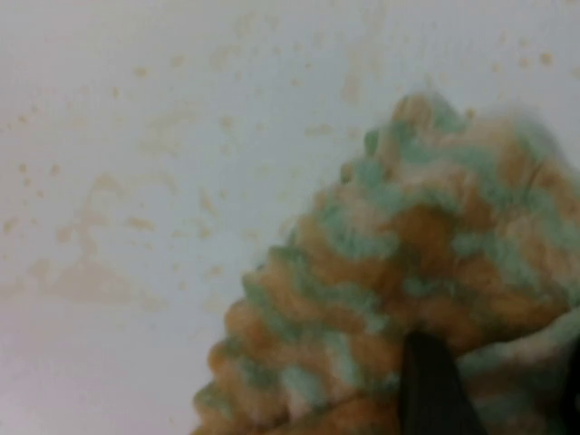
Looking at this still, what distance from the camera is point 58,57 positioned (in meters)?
0.195

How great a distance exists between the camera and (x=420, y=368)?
9.6cm

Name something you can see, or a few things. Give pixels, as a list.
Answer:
- brown smears [87,276]
